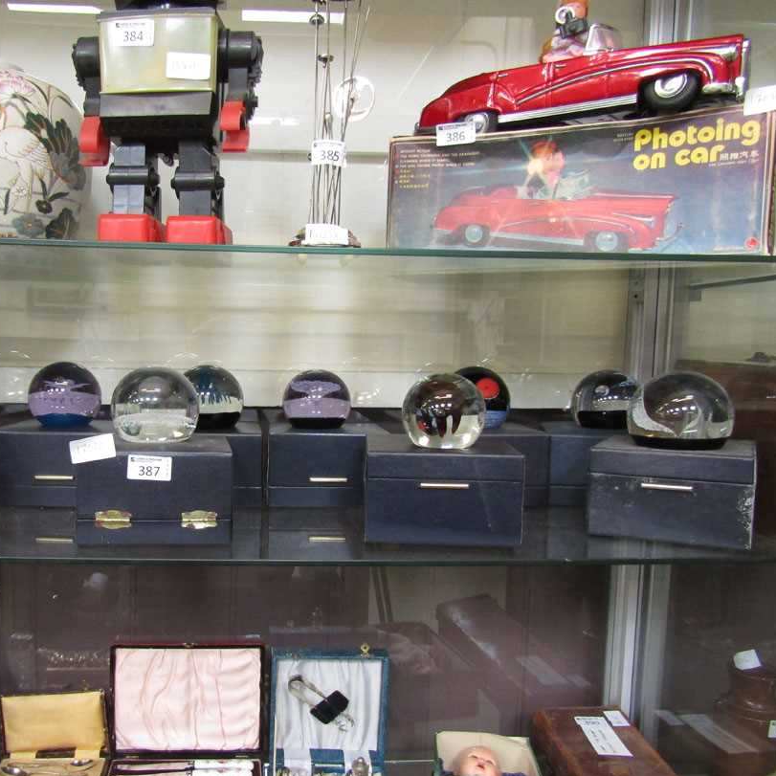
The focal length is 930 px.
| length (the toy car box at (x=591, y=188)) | 307 mm |
